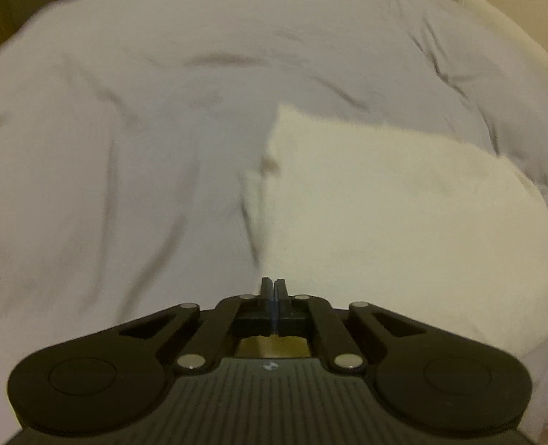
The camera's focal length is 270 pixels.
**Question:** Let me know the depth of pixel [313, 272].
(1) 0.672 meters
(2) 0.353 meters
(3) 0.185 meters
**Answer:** (3) 0.185 meters

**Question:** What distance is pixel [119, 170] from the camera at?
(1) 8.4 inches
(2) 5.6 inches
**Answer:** (1) 8.4 inches

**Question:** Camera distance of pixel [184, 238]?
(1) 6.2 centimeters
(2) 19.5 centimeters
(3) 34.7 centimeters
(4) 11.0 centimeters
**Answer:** (2) 19.5 centimeters

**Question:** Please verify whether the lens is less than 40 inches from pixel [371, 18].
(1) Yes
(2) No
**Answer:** (1) Yes

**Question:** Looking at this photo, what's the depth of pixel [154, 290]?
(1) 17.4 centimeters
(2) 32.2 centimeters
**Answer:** (1) 17.4 centimeters

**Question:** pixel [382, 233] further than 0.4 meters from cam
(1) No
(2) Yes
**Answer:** (1) No

